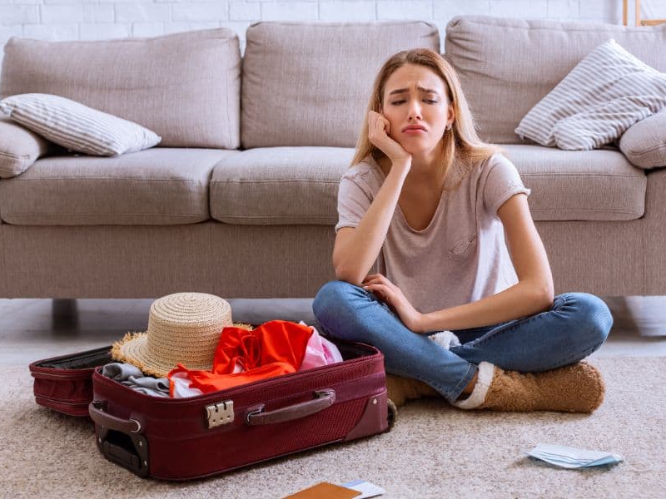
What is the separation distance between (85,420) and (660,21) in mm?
3085

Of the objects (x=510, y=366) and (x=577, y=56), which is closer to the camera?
(x=510, y=366)

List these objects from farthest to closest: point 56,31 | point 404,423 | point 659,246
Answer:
point 56,31
point 659,246
point 404,423

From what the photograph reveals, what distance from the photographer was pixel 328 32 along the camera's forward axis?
121 inches

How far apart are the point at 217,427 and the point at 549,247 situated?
1.25 m

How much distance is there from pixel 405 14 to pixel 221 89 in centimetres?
114

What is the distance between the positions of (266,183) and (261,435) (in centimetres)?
100

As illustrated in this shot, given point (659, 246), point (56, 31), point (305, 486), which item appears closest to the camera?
point (305, 486)

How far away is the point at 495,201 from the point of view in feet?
6.22

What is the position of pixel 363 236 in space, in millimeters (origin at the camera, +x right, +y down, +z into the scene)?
(64, -27, 1867)

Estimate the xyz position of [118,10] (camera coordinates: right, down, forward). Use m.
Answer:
(-0.93, -1.04, 3.89)

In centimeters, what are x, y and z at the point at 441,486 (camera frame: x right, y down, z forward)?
(18, 40, 151)

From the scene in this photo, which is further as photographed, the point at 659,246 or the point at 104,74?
the point at 104,74

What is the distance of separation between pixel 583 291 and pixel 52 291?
4.90ft

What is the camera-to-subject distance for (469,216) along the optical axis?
1.97 meters

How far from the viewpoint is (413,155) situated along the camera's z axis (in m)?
1.98

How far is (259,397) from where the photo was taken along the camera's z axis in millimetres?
1580

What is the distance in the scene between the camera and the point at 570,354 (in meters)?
1.81

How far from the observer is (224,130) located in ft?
10.0

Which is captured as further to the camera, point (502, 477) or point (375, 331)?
point (375, 331)

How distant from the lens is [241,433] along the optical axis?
1.57 m

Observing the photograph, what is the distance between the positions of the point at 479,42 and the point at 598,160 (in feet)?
2.53

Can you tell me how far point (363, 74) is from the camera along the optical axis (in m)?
3.00
